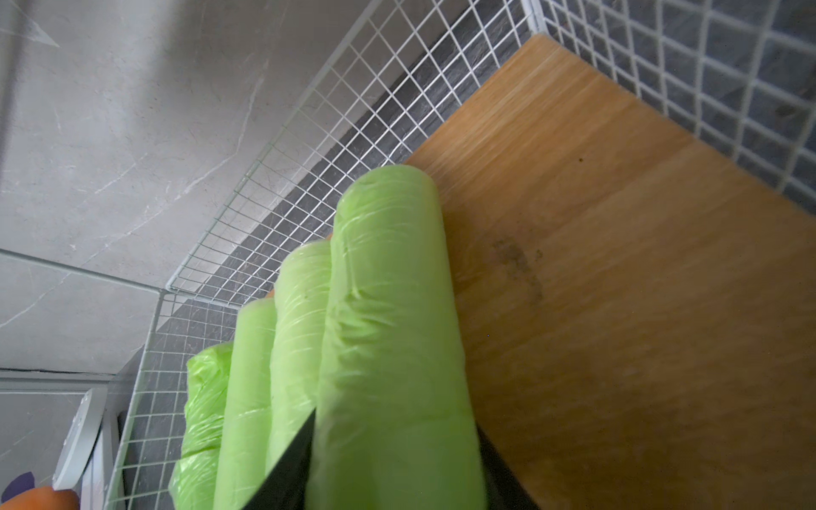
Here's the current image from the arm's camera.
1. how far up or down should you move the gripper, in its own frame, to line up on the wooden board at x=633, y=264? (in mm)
The up/down move of the end effector in its own frame that lines it up with the wooden board at x=633, y=264 is 44 mm up.
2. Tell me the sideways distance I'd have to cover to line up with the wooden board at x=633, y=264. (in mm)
Roughly 77 mm to the right for the wooden board.
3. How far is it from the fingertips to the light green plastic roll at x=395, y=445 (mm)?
My estimate: 30 mm.
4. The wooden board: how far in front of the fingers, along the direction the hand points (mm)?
19 mm from the fingertips.
